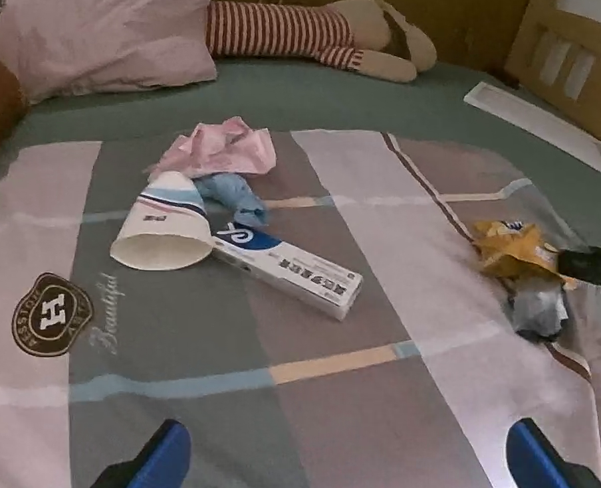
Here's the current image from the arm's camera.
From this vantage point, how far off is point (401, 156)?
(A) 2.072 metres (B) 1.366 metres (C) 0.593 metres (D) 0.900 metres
(C)
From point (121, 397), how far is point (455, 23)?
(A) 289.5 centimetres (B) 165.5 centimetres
(B)
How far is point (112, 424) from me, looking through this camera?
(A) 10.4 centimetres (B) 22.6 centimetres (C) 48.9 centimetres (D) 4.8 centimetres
(B)
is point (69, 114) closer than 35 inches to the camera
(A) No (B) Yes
(B)
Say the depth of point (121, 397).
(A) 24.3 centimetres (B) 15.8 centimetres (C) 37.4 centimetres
(A)
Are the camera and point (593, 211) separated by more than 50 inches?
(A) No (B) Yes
(A)
